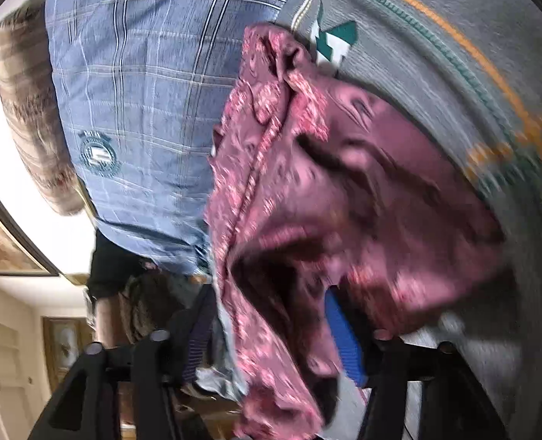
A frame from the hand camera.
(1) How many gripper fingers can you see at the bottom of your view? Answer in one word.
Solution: Two
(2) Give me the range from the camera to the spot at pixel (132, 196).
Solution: Roughly 547 millimeters.
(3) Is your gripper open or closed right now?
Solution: My gripper is open.
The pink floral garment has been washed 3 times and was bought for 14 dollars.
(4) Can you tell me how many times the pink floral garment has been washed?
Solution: 3 times
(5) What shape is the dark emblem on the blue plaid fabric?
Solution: The emblem is round.
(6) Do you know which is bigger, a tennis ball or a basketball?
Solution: A basketball is bigger than a tennis ball.
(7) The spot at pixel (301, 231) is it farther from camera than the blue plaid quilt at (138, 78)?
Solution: no
